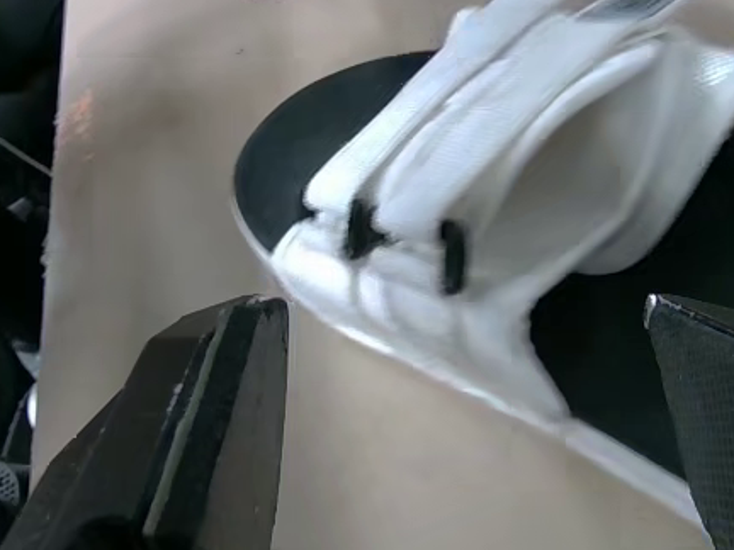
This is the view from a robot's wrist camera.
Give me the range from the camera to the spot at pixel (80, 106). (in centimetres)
34.4 centimetres
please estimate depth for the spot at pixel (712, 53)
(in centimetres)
13.7 centimetres
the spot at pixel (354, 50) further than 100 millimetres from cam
Yes
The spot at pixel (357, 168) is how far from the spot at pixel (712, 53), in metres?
0.081 metres
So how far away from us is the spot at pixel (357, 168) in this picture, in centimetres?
14.8 centimetres
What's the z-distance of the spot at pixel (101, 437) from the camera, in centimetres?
6.5 centimetres
